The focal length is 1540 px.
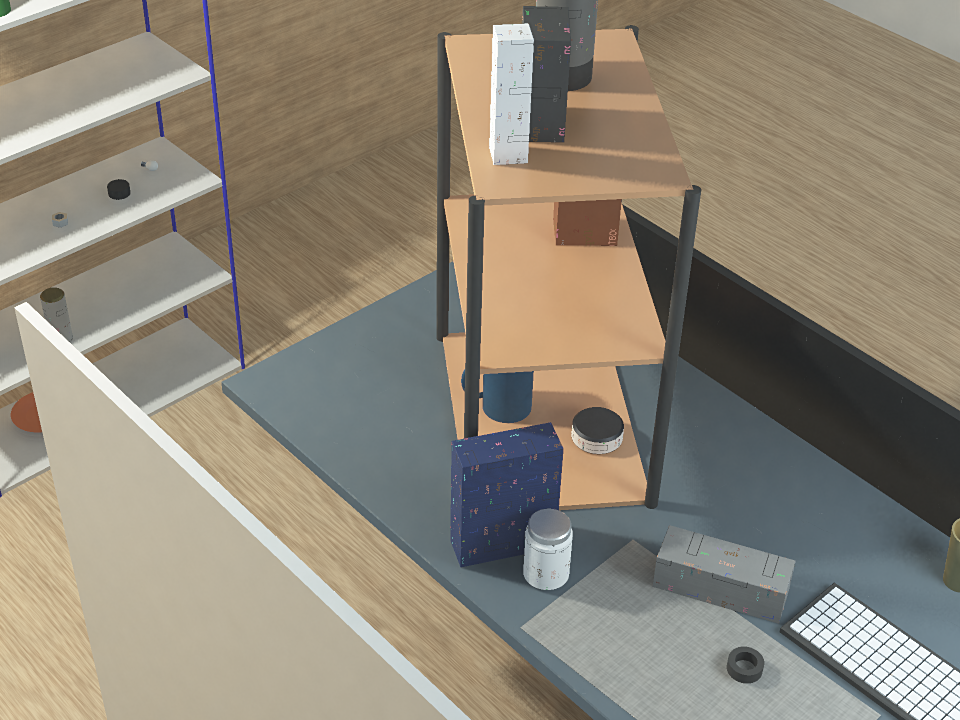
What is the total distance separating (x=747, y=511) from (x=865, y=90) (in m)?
2.884

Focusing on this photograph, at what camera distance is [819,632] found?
7.402ft

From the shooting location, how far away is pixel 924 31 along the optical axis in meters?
5.189

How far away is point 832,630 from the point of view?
225.6 cm

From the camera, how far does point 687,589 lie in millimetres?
2307

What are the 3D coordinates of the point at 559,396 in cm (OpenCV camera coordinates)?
(13.6, 6.2, 264.0)

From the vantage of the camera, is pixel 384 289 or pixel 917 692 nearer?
pixel 917 692

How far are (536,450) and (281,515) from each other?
1.396 m

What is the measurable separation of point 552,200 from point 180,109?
222.1 cm

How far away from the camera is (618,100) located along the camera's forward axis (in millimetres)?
2238

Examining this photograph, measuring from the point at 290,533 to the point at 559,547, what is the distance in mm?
1332

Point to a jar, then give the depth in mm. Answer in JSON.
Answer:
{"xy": [547, 549], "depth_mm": 2260}

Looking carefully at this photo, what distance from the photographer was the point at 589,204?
7.925 feet

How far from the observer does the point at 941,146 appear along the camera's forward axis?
15.572 ft

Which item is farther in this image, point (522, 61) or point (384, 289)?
point (384, 289)

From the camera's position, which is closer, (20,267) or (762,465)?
(762,465)

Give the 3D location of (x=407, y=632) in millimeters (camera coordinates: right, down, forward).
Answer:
(-153, 576, 3266)

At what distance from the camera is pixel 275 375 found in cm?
268.0
